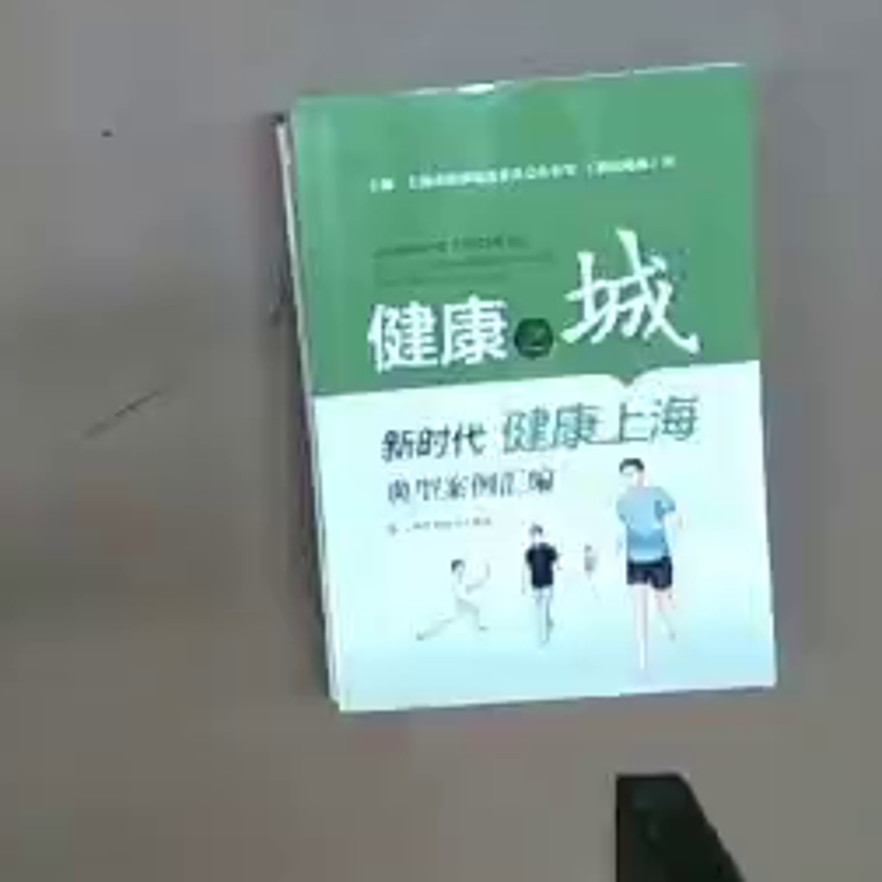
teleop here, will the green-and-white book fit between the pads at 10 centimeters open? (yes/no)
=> no
